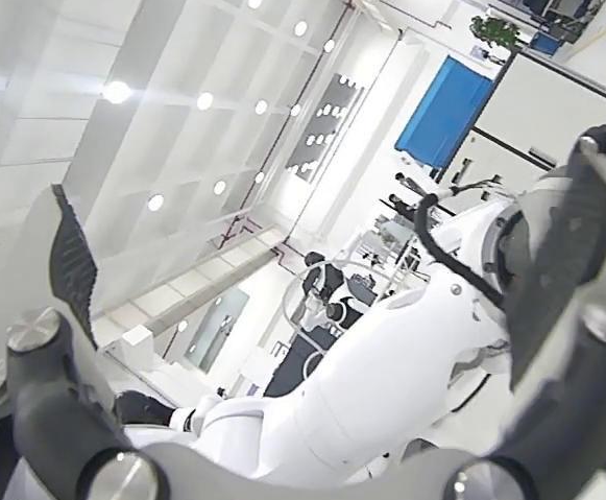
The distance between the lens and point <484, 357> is 33.2 centimetres.
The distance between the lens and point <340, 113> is 656.0 centimetres.
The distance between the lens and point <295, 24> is 589.4 centimetres.
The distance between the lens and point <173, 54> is 464.6 centimetres.
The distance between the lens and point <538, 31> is 538.6 centimetres.
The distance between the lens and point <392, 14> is 619.1 centimetres.
